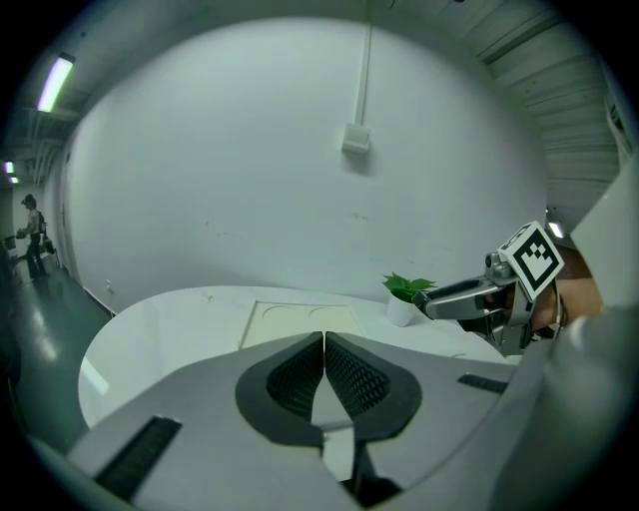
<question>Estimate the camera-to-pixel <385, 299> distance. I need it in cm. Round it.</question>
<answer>62</answer>
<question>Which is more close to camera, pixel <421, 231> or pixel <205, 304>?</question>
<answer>pixel <205, 304></answer>
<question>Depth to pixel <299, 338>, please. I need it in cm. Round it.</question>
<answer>10</answer>
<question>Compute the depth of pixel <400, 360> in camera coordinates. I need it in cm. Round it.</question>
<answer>6</answer>
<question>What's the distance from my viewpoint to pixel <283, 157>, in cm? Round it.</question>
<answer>45</answer>
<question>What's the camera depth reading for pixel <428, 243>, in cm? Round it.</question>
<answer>56</answer>
